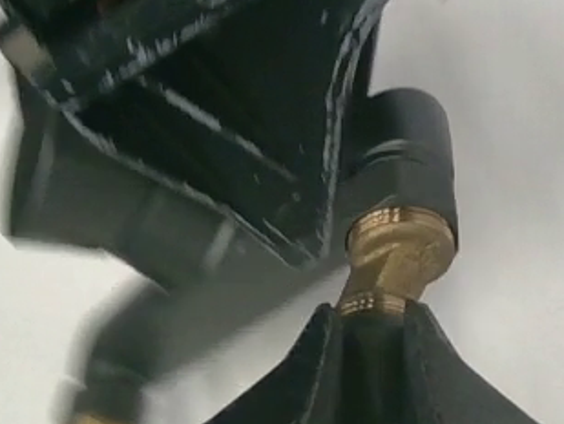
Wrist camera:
If I'm looking through this camera, how far away is point column 103, row 105?
=> 155mm
If I'm looking through this camera, how far away is point column 530, row 125?
=> 324mm
If I'm looking through this camera, how far away is point column 181, row 59?
=> 153mm
If I'm looking through this camera, how far away is point column 172, row 158?
=> 169mm
If I'm looking through this camera, how far away is point column 176, row 178?
=> 173mm
If I'm looking through this camera, how far away is point column 504, row 251?
=> 303mm
